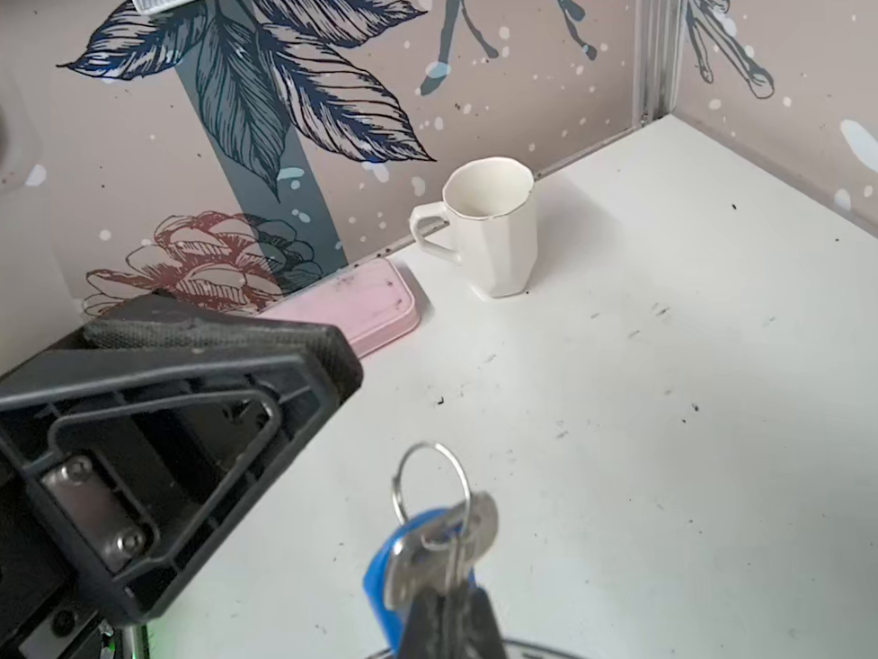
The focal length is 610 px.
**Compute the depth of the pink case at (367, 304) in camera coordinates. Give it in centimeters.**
59.6

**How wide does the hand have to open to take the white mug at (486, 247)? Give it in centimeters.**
10.6

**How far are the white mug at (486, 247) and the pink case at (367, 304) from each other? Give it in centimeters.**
13.3

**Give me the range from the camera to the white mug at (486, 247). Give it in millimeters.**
553

